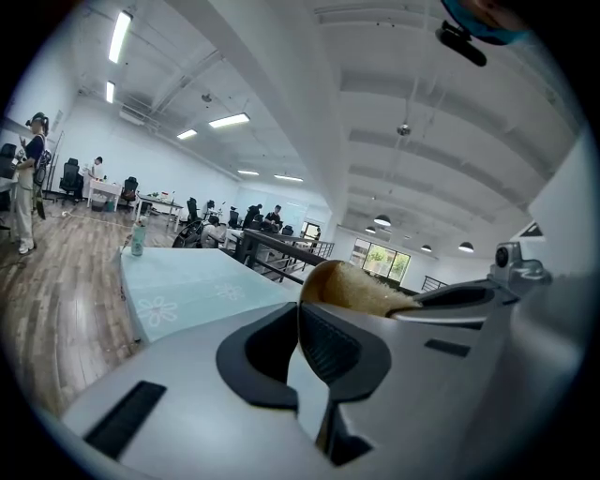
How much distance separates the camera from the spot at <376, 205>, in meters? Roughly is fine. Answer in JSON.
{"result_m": 5.78}
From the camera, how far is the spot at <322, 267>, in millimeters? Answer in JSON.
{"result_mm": 130}
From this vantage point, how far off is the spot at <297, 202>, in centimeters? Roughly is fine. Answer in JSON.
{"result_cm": 582}
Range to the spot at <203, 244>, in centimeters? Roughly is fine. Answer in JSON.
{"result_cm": 214}
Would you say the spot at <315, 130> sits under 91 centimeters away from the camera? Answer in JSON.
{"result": false}
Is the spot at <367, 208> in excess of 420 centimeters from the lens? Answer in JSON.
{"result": true}
